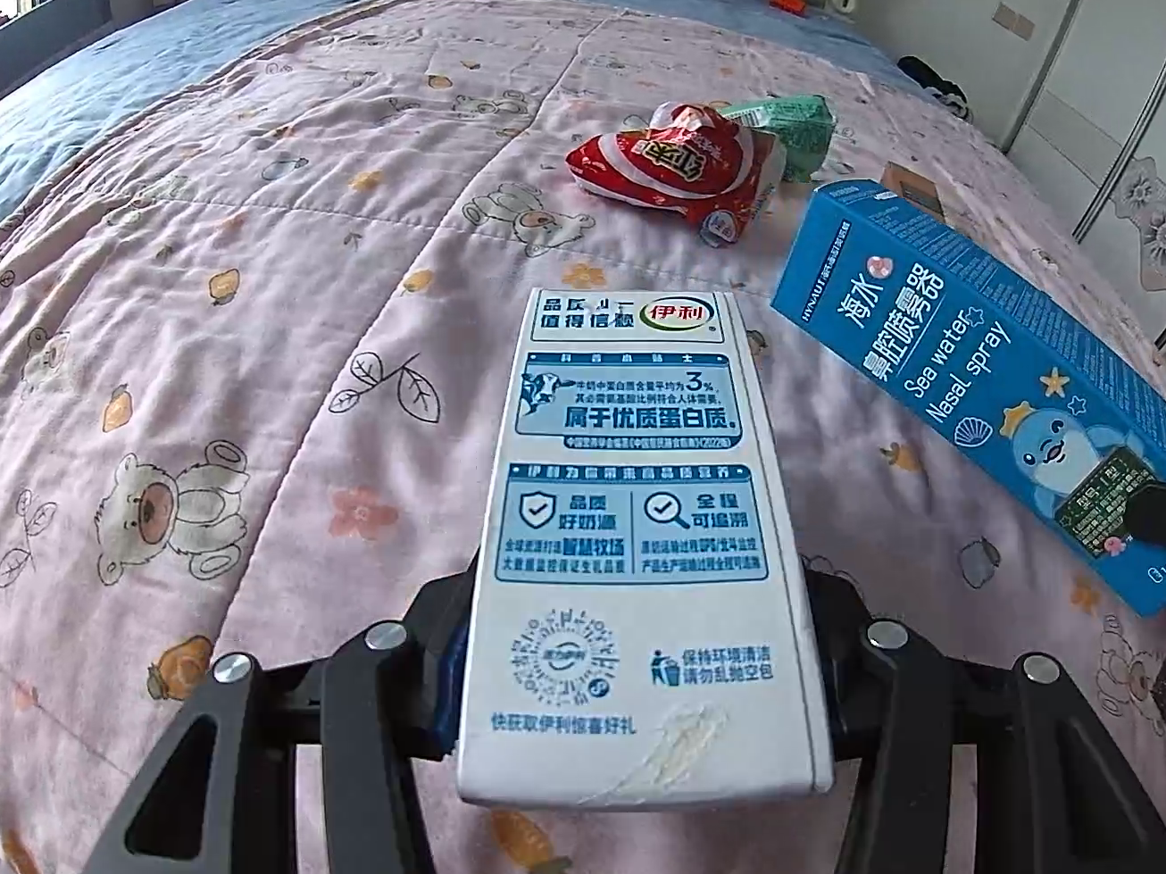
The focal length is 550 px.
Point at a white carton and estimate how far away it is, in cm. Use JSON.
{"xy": [641, 662], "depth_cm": 7.0}
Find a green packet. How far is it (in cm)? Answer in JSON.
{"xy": [800, 122], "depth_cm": 28.7}
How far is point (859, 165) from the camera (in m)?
0.39
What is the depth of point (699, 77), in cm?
46.7
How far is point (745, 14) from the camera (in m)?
1.00
